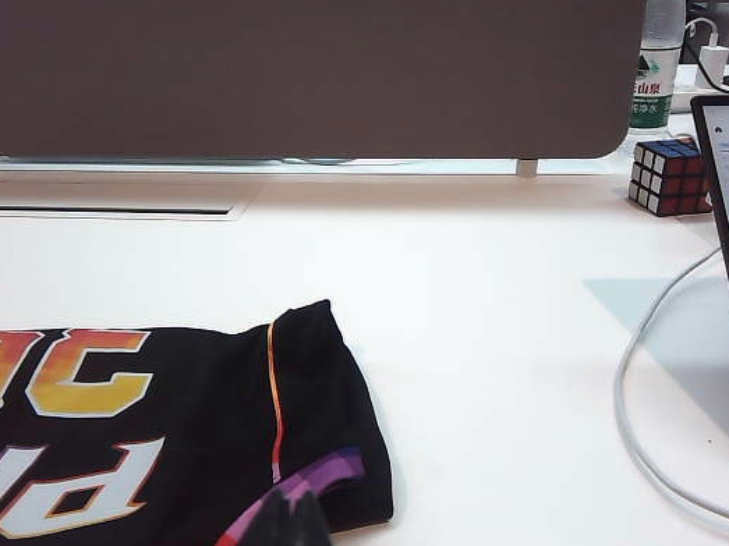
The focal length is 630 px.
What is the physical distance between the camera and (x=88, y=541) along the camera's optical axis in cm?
27.1

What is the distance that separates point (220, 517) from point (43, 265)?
1.231ft

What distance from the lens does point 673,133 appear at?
0.804 metres

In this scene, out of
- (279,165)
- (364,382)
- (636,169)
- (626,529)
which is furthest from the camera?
(279,165)

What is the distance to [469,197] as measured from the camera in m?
0.672

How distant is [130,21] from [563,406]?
597mm

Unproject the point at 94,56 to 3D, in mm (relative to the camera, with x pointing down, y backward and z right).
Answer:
(-243, -709, -303)

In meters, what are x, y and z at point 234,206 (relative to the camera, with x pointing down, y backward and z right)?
(-0.070, -0.668, -0.137)

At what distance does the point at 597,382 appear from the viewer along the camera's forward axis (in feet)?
1.269

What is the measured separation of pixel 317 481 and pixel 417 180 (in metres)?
0.500

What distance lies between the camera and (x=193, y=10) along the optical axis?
2.197 feet

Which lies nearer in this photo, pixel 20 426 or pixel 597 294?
pixel 20 426

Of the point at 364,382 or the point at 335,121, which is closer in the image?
the point at 364,382

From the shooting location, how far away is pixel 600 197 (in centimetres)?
65.9

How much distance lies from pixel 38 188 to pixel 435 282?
507 mm

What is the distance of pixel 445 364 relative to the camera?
408 millimetres

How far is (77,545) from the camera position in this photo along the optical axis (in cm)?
26.9

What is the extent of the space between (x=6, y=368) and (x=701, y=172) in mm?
584

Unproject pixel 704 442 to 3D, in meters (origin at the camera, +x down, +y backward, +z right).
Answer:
(0.089, -0.338, 0.179)

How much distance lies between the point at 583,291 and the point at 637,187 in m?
0.207

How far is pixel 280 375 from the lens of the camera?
0.378 metres

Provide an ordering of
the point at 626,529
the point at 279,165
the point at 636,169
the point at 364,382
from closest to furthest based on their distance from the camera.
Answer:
1. the point at 626,529
2. the point at 364,382
3. the point at 636,169
4. the point at 279,165

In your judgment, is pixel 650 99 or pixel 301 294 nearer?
pixel 301 294
